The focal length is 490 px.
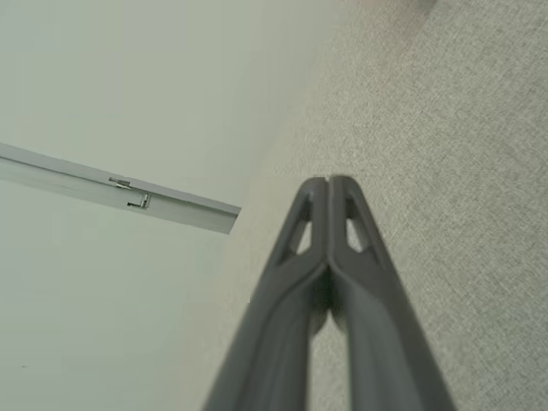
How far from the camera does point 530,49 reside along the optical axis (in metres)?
0.168

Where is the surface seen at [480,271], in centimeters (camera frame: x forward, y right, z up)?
(17.4, 7.5, -2.4)

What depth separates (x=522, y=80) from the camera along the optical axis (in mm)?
169

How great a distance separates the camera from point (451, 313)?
18.3 cm

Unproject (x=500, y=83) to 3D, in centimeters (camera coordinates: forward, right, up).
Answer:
(17.8, 8.8, 4.7)

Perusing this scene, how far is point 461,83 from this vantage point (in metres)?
0.196

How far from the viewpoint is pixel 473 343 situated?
0.172m

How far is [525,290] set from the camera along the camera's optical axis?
15.7cm

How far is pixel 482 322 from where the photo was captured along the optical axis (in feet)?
0.559

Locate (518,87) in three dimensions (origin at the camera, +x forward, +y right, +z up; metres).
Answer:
(0.170, 0.091, 0.043)

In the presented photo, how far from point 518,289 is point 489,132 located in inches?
2.32

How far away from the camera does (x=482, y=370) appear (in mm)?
168

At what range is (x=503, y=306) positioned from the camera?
0.164 metres
